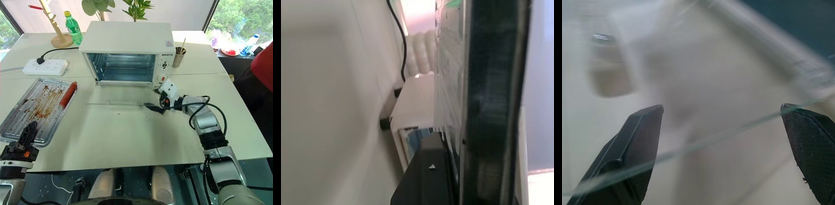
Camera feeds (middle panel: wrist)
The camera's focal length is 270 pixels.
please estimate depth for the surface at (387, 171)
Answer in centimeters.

37.6

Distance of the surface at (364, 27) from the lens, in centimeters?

37.3

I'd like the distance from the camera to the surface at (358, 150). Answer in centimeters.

28.5

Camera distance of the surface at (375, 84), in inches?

15.3

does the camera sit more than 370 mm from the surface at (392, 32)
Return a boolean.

true

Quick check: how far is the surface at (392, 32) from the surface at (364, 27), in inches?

6.9

